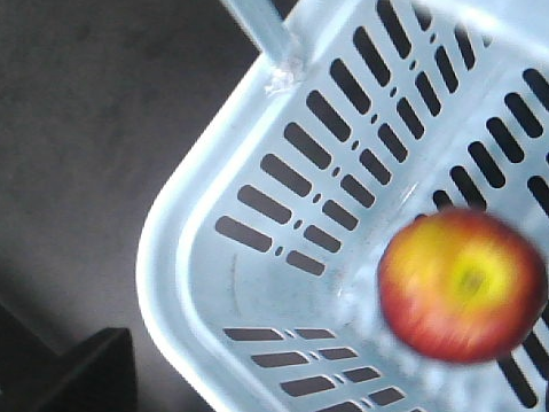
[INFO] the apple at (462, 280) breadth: 7.5 cm
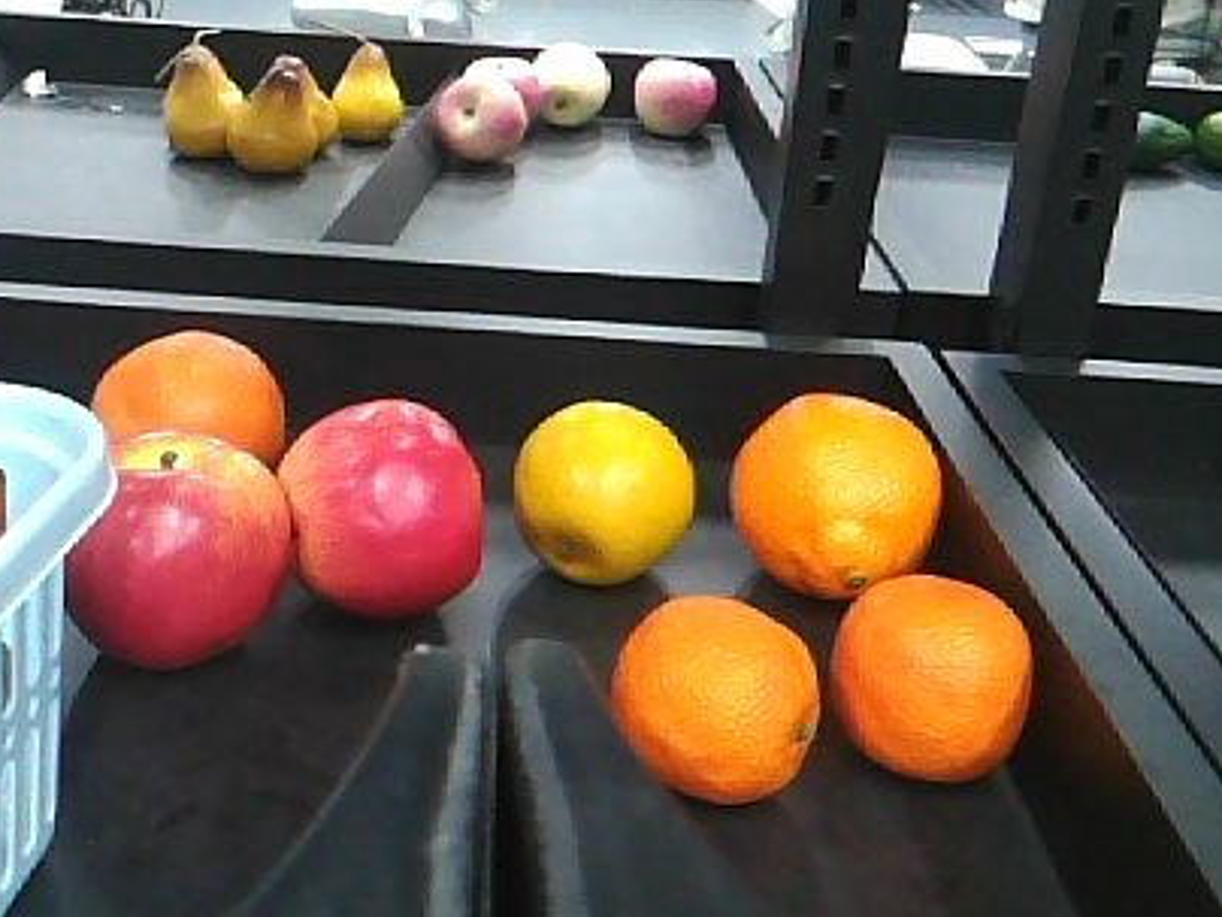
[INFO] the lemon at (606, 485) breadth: 8.0 cm
